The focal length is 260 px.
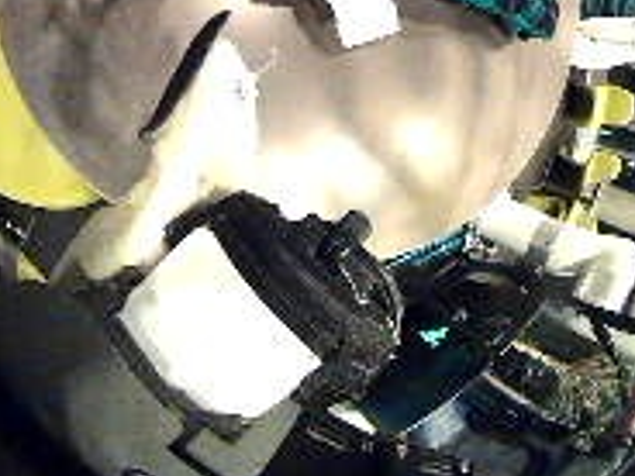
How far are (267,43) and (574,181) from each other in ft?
12.197

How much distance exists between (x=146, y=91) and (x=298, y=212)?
137 millimetres

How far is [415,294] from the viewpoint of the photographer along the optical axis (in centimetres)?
43.5

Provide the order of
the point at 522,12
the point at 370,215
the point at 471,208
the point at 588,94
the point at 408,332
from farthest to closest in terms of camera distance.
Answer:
the point at 588,94
the point at 408,332
the point at 471,208
the point at 370,215
the point at 522,12

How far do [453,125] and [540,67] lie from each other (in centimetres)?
23.8

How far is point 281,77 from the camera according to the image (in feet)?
0.481

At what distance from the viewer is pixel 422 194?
0.891 feet

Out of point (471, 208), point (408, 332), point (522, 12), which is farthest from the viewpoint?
point (408, 332)

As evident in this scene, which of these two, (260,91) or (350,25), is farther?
(260,91)

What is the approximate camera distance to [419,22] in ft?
0.487

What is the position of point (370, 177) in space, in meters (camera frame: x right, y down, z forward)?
(0.046, -0.051, 0.227)

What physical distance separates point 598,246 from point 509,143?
0.803 ft

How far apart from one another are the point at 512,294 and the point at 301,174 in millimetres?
473

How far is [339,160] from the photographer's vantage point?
20.3cm

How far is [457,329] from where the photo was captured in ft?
1.259

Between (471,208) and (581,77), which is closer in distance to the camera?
(471,208)

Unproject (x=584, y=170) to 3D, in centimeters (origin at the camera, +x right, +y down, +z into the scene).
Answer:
(299.4, -37.6, 200.8)

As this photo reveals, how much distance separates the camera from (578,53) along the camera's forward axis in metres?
0.433

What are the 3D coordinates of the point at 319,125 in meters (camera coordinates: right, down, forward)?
(-0.001, -0.078, 0.178)

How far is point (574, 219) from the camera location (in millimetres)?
2377

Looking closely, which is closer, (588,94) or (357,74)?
(357,74)

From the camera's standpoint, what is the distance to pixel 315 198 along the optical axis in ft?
0.708

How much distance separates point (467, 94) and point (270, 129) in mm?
210
